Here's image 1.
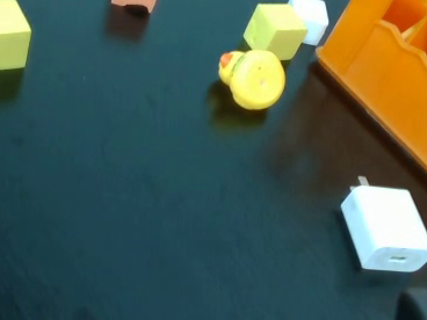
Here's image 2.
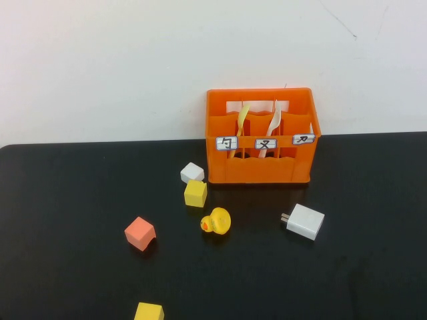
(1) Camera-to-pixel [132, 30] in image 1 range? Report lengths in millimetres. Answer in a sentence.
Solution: The camera is separated from pixel [132, 30] in image 1 by 576 mm.
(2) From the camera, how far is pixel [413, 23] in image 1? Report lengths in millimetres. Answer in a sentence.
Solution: In camera coordinates, pixel [413, 23] in image 1 has a depth of 589 mm.
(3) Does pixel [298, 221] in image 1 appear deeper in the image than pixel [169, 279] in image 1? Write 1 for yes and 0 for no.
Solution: 1
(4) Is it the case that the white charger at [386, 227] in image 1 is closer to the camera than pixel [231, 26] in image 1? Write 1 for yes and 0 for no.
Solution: 1
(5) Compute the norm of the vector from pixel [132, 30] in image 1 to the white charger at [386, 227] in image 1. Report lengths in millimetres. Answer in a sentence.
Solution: Measured in 3D, the distance from pixel [132, 30] in image 1 to the white charger at [386, 227] in image 1 is 253 mm.
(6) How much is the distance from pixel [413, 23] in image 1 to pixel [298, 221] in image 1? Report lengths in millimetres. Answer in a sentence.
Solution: In the real scene, pixel [413, 23] in image 1 and pixel [298, 221] in image 1 are separated by 203 mm, point to point.
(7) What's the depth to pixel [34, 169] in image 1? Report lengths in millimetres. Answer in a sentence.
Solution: The z-distance from the camera to pixel [34, 169] in image 1 is 450 mm.
